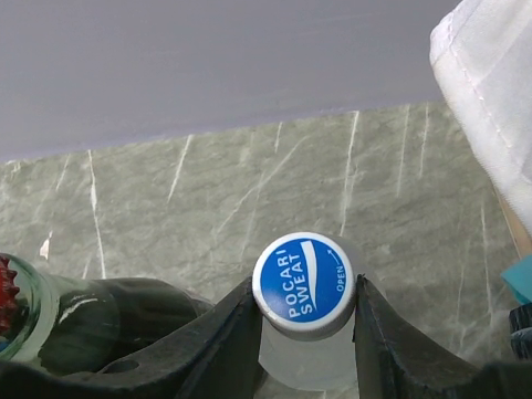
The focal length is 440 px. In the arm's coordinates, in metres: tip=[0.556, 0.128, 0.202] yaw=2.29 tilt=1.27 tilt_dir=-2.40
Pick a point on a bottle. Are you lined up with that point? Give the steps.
Bottle: at (306, 273)
Going straight down, the gripper lands at: (308, 288)
Error right in the picture: about 0.002 m
Error up in the picture: about -0.002 m
Picture right, in the arm's axes = (cos(yaw), sin(yaw)) = (cos(2.29), sin(2.29)) = (-0.659, 0.752)
Picture up, in the arm's axes = (-sin(yaw), cos(yaw)) = (-0.752, -0.659)
Move = error right * picture right + error up * picture up = 0.002 * (-0.659, 0.752) + (-0.002) * (-0.752, -0.659) = (0.000, 0.003) m
Target = tip + move = (0.556, 0.128) + (0.000, 0.003) = (0.556, 0.131) m
Distance to move = sqrt(0.000^2 + 0.003^2) = 0.003 m
Lined up (within 0.02 m)? 0.003 < 0.02, so yes
